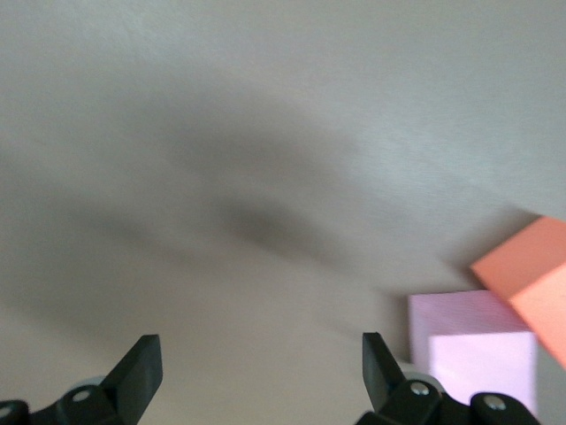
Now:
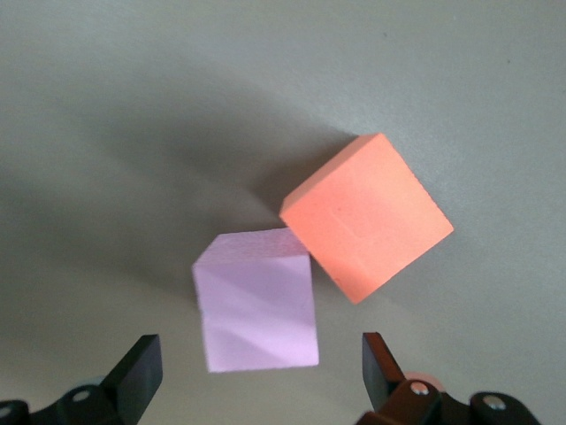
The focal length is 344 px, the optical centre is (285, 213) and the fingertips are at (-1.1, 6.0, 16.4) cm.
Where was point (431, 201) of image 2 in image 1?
out of view
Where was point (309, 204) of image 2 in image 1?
[538, 291]
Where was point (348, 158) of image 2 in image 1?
out of view
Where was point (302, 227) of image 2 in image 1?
[531, 311]
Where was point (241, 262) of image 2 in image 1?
[474, 335]
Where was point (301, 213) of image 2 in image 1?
[530, 298]
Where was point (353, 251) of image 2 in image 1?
out of view
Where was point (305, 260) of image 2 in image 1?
[529, 337]
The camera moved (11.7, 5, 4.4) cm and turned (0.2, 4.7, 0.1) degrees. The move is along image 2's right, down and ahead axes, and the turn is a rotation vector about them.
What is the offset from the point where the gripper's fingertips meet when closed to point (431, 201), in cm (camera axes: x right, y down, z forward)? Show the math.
Same point in image 1: out of view, so can't triangulate
Depth by eye ≈ 15.4 cm
Right of the camera = (x - centre x) · depth / focal length = (431 - 285) · 15.4 / 344 = 6.5 cm
Down from the camera = (y - centre y) · depth / focal length = (201 - 213) · 15.4 / 344 = -0.5 cm
Offset = (right, down, depth) - fingertips = (6.5, -0.5, 15.4) - (-1.1, 6.0, 16.4) = (7.6, -6.5, -1.0) cm
Between the fingers? no
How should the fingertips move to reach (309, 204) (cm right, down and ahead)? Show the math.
Same point in image 1: (538, 291)
Lens distortion: small
With the camera's turn undone = (538, 291) rotated by (-0.2, -4.7, -0.1) degrees = (497, 288)
Disparity in x = 497 - 309 = 188 px
Pixels from centre = 497 - 285 = 212 px
Depth = (focal length · move right - pixels from centre · move ahead) / disparity = (344 · 11.7 - 212 · 4.4) / 188 = (4024.8 - 932.8) / 188 = 3092 / 188 = 16.4 cm
Right of the camera = (x - centre x) · depth / focal length = (309 - 285) · 16.4 / 344 = 1.1 cm
Down from the camera = (y - centre y) · depth / focal length = (204 - 213) · 16.4 / 344 = -0.4 cm
Offset = (right, down, depth) - fingertips = (1.1, -0.4, 16.4) - (-1.1, 6.0, 16.4) = (2.2, -6.4, 0.0) cm
Between the fingers? no
